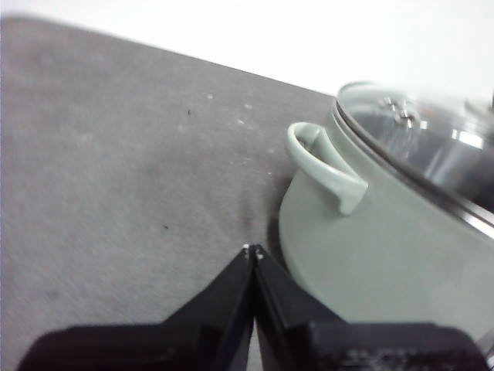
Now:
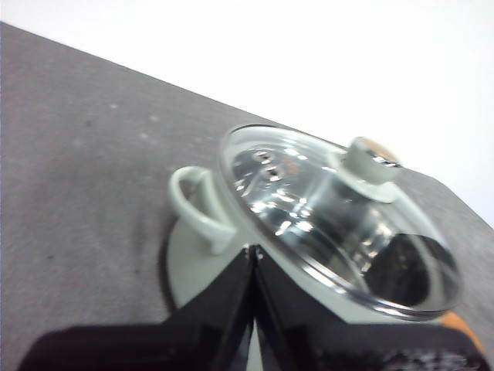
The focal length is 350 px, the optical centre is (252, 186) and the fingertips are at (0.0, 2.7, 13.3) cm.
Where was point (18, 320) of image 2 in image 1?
[138, 283]
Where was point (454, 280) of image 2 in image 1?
out of view
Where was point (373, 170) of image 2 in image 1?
out of view
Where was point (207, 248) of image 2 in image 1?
[332, 208]
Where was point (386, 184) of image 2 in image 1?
out of view
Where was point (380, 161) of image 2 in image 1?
out of view
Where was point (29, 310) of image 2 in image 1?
[149, 274]
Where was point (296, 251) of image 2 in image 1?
[455, 200]
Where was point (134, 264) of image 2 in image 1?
[245, 238]
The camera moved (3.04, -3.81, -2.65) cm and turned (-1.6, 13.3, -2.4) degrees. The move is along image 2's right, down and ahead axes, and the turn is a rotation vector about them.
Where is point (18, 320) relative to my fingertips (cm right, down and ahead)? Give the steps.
Same point in image 1: (138, 283)
Lens distortion: small
Corrected for the turn = (138, 283) rotated by (1.6, -13.3, 2.4) degrees = (36, 276)
Parallax in y = 276 - 320 = -44 px
Pixels from centre = 276 - 186 = 90 px
Depth = (focal length * move down - pixels from centre * move ahead) / parallax = (350 * (-3.81) - 90 * (-2.65)) / (-44) = (-1333.5 - (-238.5)) / (-44) = -1095 / (-44) = 24.9 cm
Right of the camera = (x - centre x) * depth / focal length = (18 - 252) * 24.9 / 350 = -16.6 cm
Down from the camera = (y - centre y) * depth / focal length = (320 - 186) * 24.9 / 350 = 9.5 cm
Offset = (right, down, depth) - fingertips = (-16.6, 9.5, 24.9) - (0.0, 2.7, 13.3) = (-16.6, 6.8, 11.6) cm
Is that point where the fingertips would close? no
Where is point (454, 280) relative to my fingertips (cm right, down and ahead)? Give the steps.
Same point in image 1: out of view, so can't triangulate
Estimated depth ~ 30.6 cm
Right of the camera ~ 17.5 cm
Down from the camera ~ 8.2 cm
Offset = (right, down, depth) - fingertips = (17.5, 8.2, 30.6) - (0.0, 2.7, 13.3) = (17.5, 5.5, 17.3) cm
Is that point where the fingertips would close? no
